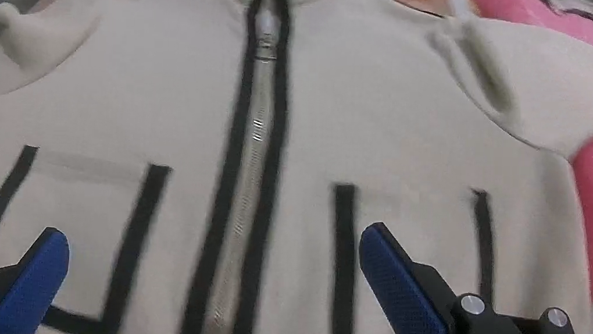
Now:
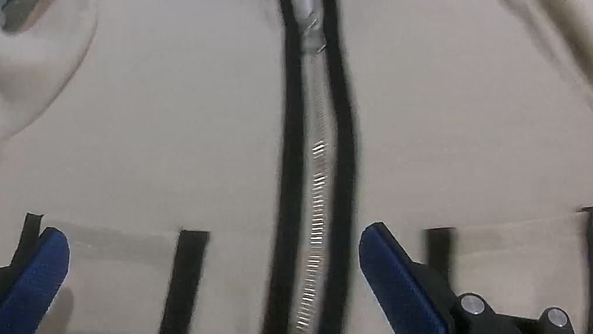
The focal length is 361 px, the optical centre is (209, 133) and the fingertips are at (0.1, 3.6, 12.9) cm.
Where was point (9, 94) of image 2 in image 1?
[20, 59]
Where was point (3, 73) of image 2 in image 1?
[19, 43]
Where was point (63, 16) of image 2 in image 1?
[71, 7]
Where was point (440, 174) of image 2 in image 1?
[352, 150]
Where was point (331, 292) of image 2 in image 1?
[259, 218]
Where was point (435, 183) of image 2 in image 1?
[347, 154]
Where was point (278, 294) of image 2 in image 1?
[218, 216]
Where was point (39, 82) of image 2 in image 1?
[45, 53]
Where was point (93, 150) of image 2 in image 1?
[85, 104]
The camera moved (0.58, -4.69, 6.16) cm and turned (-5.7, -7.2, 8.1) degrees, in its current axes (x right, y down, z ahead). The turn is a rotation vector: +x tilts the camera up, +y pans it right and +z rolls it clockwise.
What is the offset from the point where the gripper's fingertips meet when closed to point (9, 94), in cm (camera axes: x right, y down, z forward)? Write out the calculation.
Same point in image 1: (20, 59)
Lens distortion: too large to triangulate
Depth ≈ 25.4 cm
Right of the camera ≈ -15.9 cm
Down from the camera ≈ -3.1 cm
Offset = (right, down, depth) - fingertips = (-15.9, -3.1, 25.4) - (0.1, 3.6, 12.9) = (-16.0, -6.7, 12.5) cm
Is that point where the fingertips would close? no
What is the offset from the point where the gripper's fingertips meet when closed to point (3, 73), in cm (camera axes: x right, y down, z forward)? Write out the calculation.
Same point in image 1: (19, 43)
Lens distortion: too large to triangulate
Depth ≈ 25.1 cm
Right of the camera ≈ -16.4 cm
Down from the camera ≈ -4.8 cm
Offset = (right, down, depth) - fingertips = (-16.4, -4.8, 25.1) - (0.1, 3.6, 12.9) = (-16.5, -8.4, 12.2) cm
Is that point where the fingertips would close? no
